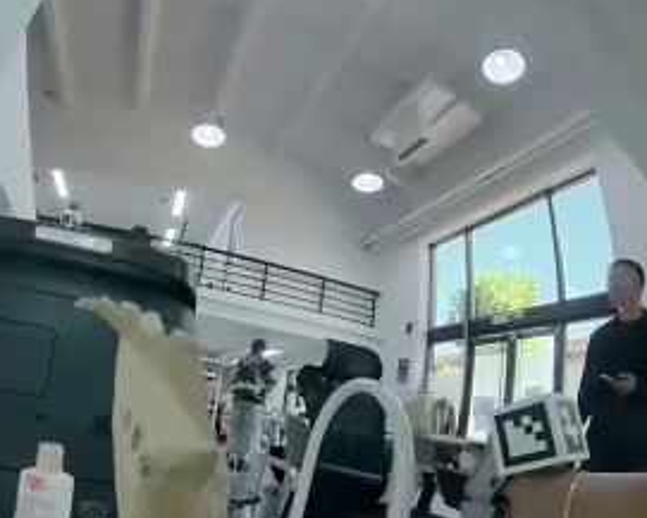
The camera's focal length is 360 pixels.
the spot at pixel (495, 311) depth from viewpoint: 591 cm
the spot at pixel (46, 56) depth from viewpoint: 457 cm
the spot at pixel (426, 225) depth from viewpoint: 709 cm
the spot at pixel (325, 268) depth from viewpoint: 736 cm
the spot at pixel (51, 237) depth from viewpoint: 47 cm
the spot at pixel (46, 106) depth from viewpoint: 504 cm
